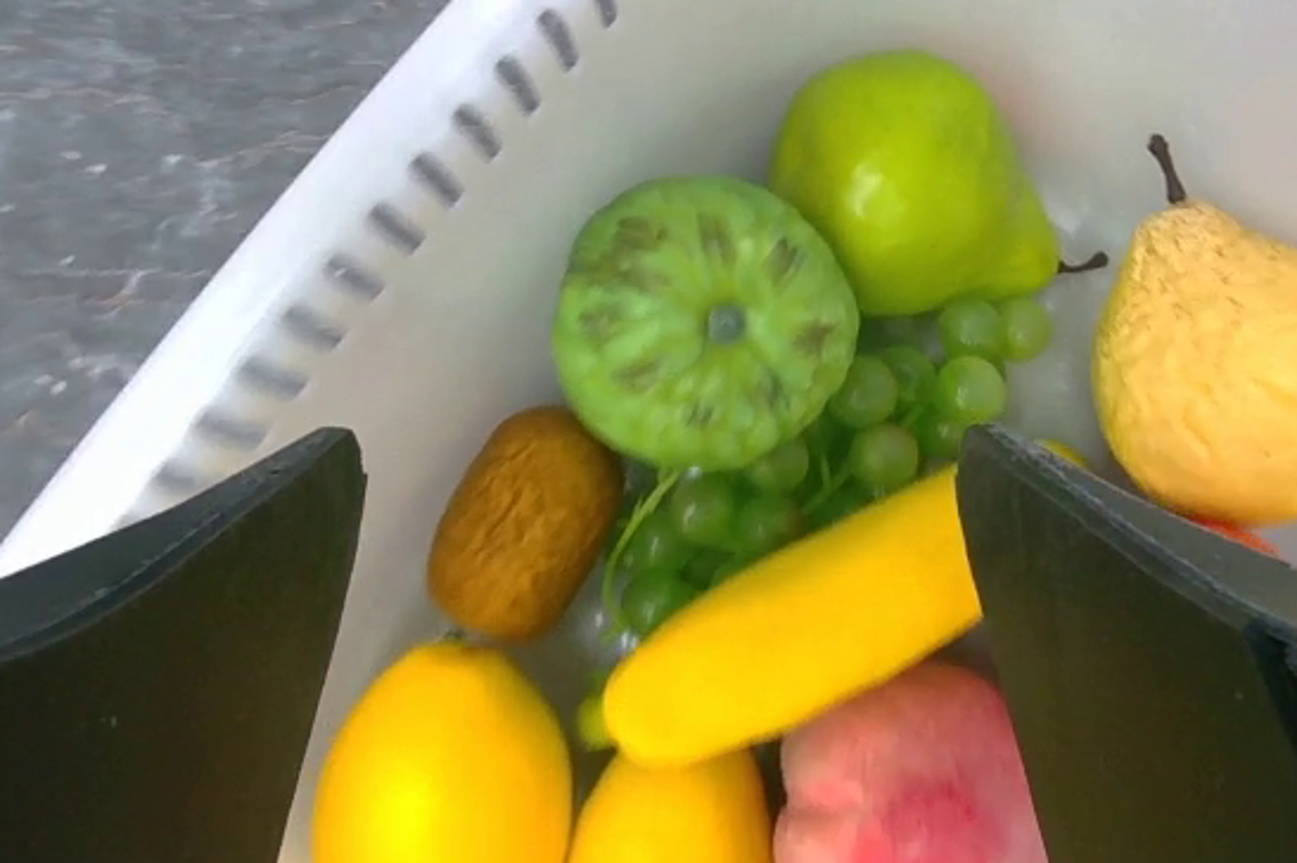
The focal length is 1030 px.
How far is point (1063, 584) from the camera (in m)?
0.11
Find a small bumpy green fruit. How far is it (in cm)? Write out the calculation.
Position in the image: (705, 314)
Endpoints: (562, 283), (847, 365)
Size in the image = sqrt((847 - 562)^2 + (365 - 283)^2) = 297 px
Actual size ≈ 7.0 cm
Depth = focal length * actual size / size in the image = 1030 * 7.0 / 297 = 24.3 cm
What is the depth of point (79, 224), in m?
0.34
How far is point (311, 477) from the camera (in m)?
0.13
